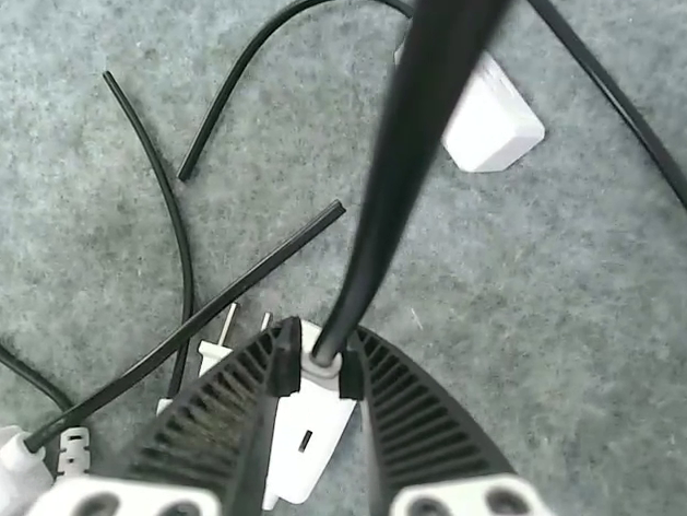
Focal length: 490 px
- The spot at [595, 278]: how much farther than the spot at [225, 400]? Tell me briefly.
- 0.073 meters more distance.
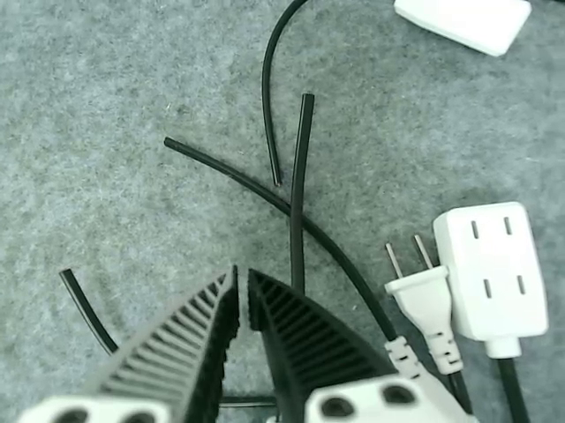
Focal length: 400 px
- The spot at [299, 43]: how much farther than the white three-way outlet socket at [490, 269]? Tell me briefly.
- 0.033 meters more distance.
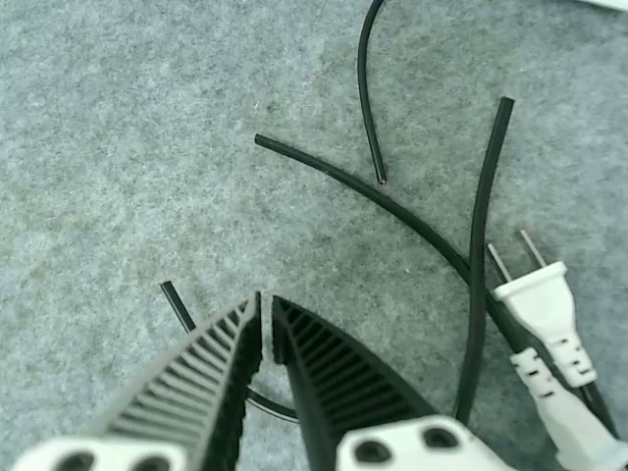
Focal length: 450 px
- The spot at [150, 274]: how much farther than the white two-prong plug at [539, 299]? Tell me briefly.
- 0.033 meters more distance.
